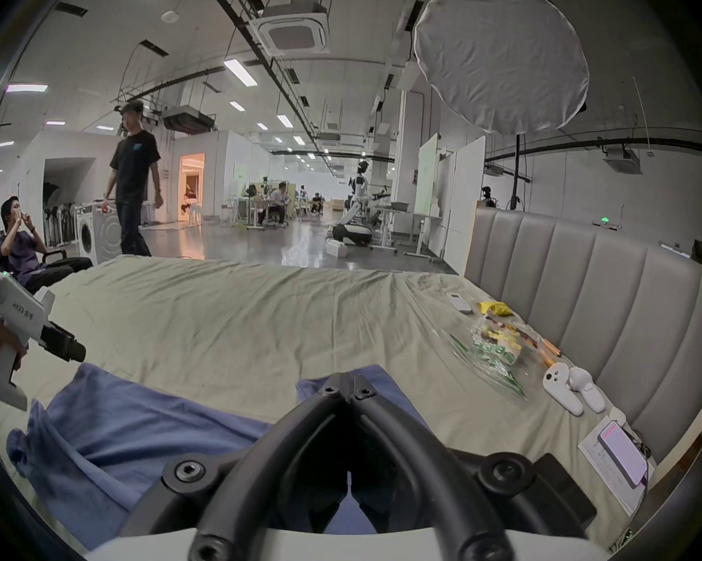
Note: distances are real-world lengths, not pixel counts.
the spot at pixel (220, 294) to the spot at pixel (392, 86) dist: 713 centimeters
the spot at pixel (273, 126) to the spot at pixel (466, 235) dist: 722 centimeters
the spot at pixel (280, 165) to the spot at pixel (265, 156) dist: 62 centimeters
the spot at pixel (392, 86) camera range: 489 centimeters
lens-to-spot at pixel (265, 156) distance: 662 centimeters
